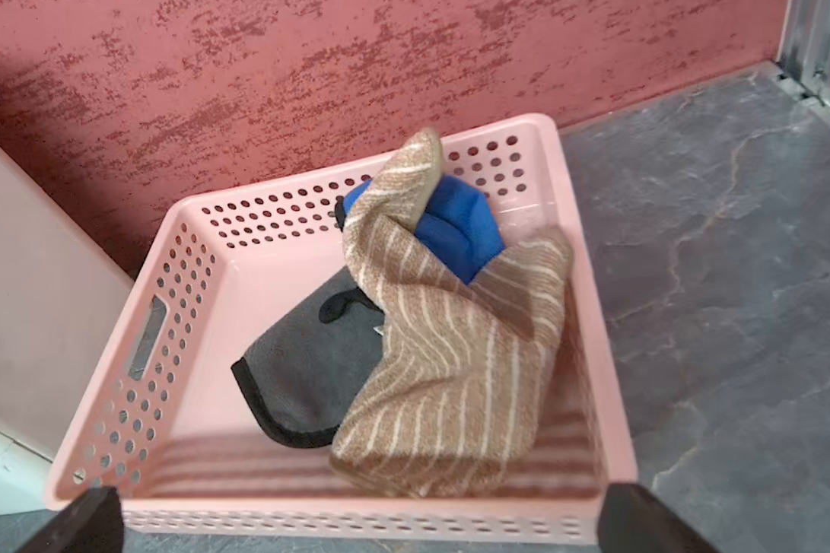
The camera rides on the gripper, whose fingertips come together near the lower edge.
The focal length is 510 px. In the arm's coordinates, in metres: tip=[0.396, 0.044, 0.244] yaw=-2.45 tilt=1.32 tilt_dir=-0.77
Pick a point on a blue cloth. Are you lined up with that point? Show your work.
Blue cloth: at (456, 230)
Spot straight below the gripper: below the picture
Gap right in the picture: about 0.008 m
Gap up in the picture: about 0.259 m
Picture right, in the arm's axes = (cos(yaw), sin(yaw)) = (cos(-2.45), sin(-2.45)) = (-0.770, -0.638)
Picture up, in the arm's axes = (-sin(yaw), cos(yaw)) = (0.638, -0.770)
Move = gap right * picture right + gap up * picture up = 0.008 * (-0.770, -0.638) + 0.259 * (0.638, -0.770) = (0.159, -0.205) m
New position = tip + move = (0.396, 0.044) + (0.159, -0.205) = (0.555, -0.161) m
Length of the move = sqrt(0.159^2 + (-0.205)^2) = 0.259 m
Lined up (within 0.02 m)? 0.259 >= 0.02, so no
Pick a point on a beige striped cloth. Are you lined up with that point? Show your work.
Beige striped cloth: at (440, 423)
Spot straight below the gripper: below the picture
Gap right in the picture: about -0.018 m
Gap up in the picture: about 0.103 m
Picture right, in the arm's axes = (cos(yaw), sin(yaw)) = (cos(-2.45), sin(-2.45)) = (-0.770, -0.638)
Picture up, in the arm's axes = (-sin(yaw), cos(yaw)) = (0.638, -0.770)
Move = gap right * picture right + gap up * picture up = -0.018 * (-0.770, -0.638) + 0.103 * (0.638, -0.770) = (0.080, -0.068) m
New position = tip + move = (0.396, 0.044) + (0.080, -0.068) = (0.476, -0.024) m
Length of the move = sqrt(0.080^2 + (-0.068)^2) = 0.105 m
Lined up (within 0.02 m)? 0.105 >= 0.02, so no
